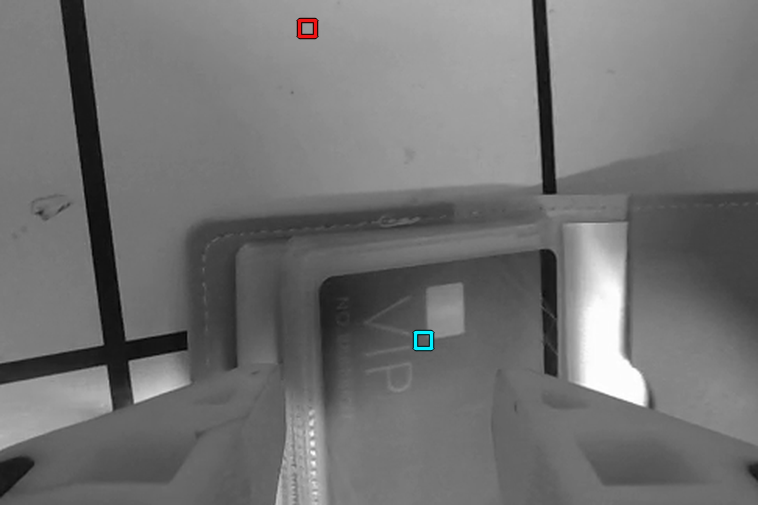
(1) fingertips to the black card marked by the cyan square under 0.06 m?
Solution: yes
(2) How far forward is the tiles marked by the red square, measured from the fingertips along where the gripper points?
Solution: 0.06 m
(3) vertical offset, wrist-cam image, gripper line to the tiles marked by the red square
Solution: 0.04 m up
